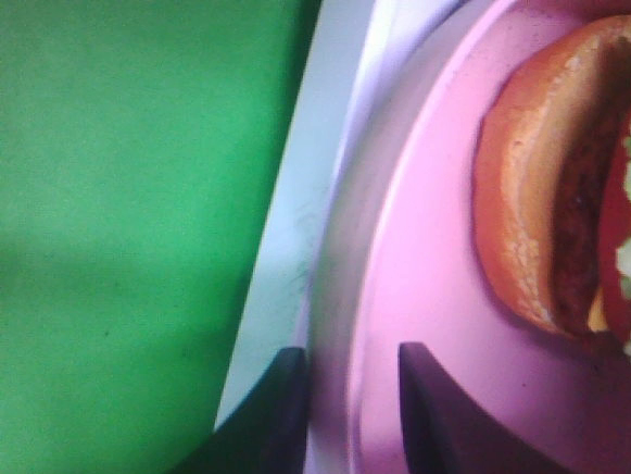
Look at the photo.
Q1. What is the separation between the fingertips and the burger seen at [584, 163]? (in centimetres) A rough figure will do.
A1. About 10 centimetres.

